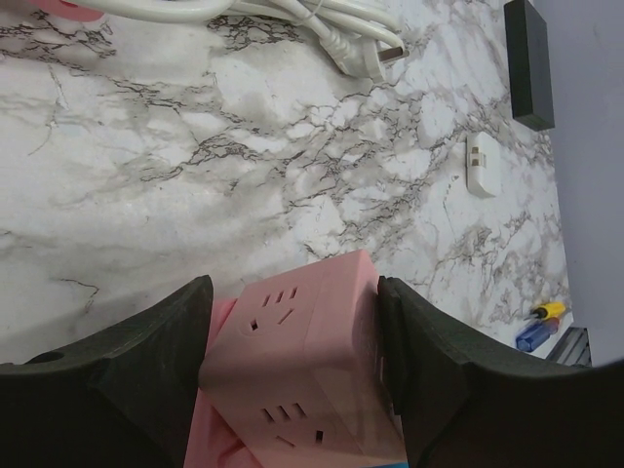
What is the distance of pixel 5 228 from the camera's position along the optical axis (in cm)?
13.7

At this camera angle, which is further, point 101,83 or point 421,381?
point 101,83

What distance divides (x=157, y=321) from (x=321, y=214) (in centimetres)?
16.2

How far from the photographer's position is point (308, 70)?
0.250 meters

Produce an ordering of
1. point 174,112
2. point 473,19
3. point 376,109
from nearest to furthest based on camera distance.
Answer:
1. point 174,112
2. point 376,109
3. point 473,19

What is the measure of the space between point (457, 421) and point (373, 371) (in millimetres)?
52

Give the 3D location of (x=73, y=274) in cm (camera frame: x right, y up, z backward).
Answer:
(-9.7, -1.4, -15.1)

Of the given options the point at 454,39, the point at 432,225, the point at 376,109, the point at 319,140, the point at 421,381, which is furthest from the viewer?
the point at 454,39

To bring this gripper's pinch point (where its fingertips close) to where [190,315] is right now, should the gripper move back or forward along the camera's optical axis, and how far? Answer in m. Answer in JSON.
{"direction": "back", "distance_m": 0.035}

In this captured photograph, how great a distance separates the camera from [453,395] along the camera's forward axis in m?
0.069

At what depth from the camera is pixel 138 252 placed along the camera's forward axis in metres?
0.169

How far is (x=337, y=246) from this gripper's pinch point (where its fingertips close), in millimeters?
112

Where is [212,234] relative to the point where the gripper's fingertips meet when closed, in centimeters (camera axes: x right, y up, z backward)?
(-4.6, 2.1, -4.5)

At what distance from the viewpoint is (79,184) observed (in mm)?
154

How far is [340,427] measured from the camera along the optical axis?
12.4 cm

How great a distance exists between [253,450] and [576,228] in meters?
0.694

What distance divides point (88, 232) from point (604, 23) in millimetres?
757

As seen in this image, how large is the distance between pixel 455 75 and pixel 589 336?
55.5cm

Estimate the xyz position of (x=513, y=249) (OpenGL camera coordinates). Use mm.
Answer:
(250, -13, -480)

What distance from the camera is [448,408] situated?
0.071 meters

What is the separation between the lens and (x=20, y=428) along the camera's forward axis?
5.2 cm

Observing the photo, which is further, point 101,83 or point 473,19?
point 473,19

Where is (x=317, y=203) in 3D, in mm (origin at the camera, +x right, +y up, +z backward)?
(1, 23, -247)

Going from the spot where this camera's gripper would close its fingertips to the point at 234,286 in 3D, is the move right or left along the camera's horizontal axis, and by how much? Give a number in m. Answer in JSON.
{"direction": "left", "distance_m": 0.036}

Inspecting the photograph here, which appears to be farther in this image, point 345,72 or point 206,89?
point 345,72

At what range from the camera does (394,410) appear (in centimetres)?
11.8
